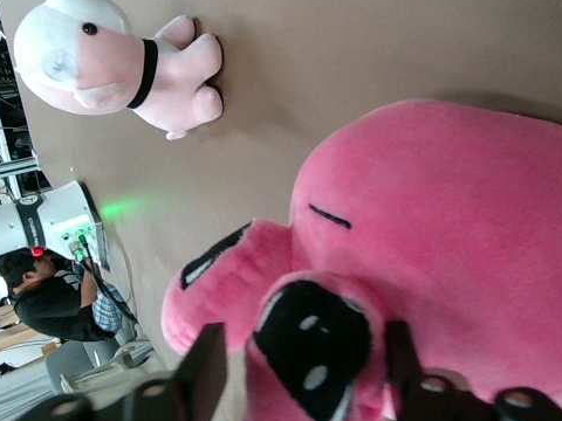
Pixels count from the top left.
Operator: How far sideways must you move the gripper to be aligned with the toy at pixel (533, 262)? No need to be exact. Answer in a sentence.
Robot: The lateral offset of the toy at pixel (533, 262) from the gripper fingertips is 3 in right.
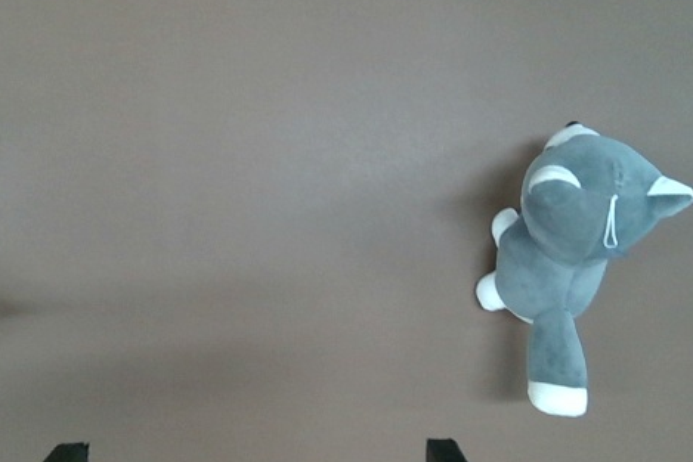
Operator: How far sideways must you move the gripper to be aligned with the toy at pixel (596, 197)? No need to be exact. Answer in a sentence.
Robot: The lateral offset of the toy at pixel (596, 197) from the gripper fingertips is 10 in right.
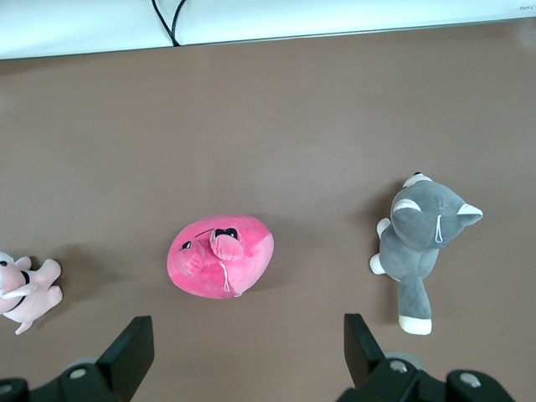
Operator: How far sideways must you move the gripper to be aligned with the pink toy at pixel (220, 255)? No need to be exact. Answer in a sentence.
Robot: The lateral offset of the pink toy at pixel (220, 255) from the gripper fingertips is 2 in left.
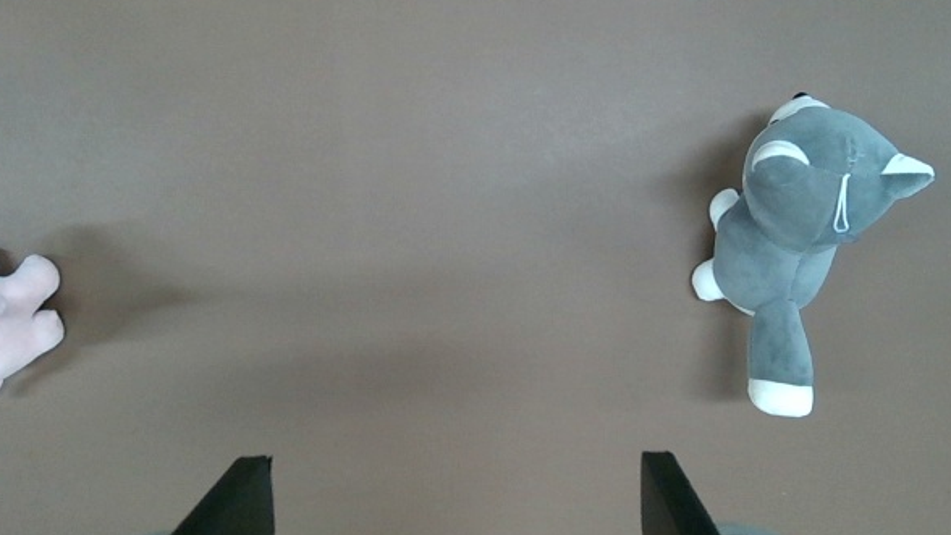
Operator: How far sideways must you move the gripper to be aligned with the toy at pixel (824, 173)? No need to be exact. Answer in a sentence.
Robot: The lateral offset of the toy at pixel (824, 173) from the gripper fingertips is 10 in right.
